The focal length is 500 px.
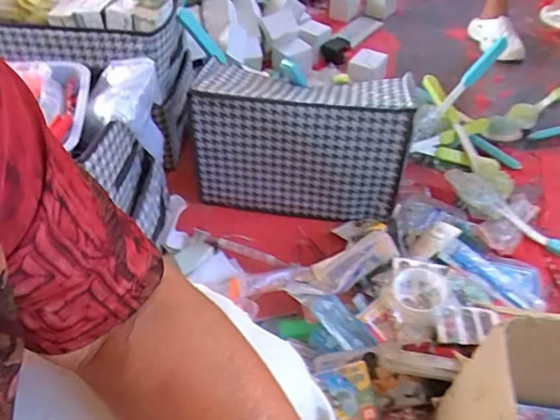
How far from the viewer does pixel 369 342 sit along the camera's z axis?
0.772 meters

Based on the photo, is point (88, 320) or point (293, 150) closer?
point (88, 320)

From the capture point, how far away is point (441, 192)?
1.070 m

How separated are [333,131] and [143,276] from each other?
2.153 feet

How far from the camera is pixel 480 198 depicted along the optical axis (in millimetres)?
1036

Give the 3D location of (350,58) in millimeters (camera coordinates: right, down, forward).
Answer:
(201, -433, 1425)

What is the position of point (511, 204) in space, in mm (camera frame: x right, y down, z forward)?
(492, -12, 1060)

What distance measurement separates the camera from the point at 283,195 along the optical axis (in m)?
1.016

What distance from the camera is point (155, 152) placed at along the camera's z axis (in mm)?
870

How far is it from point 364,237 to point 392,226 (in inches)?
2.34

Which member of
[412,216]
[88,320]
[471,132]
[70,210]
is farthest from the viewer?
[471,132]

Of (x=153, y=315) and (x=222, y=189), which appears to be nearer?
(x=153, y=315)

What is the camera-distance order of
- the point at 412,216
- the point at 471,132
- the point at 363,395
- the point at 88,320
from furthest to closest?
1. the point at 471,132
2. the point at 412,216
3. the point at 363,395
4. the point at 88,320

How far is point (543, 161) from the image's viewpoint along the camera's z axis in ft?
3.986

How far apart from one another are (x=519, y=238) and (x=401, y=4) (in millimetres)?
1361

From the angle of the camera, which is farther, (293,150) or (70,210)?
(293,150)

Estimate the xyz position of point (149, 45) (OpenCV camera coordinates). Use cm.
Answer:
(-23.9, -30.2, 91.7)

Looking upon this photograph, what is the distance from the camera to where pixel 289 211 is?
1.037 meters

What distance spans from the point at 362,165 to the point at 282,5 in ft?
2.436

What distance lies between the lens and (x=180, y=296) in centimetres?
28.6

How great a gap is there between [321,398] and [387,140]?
0.619 metres

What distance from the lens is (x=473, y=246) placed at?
2.939 feet

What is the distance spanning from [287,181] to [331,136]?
5.73 inches
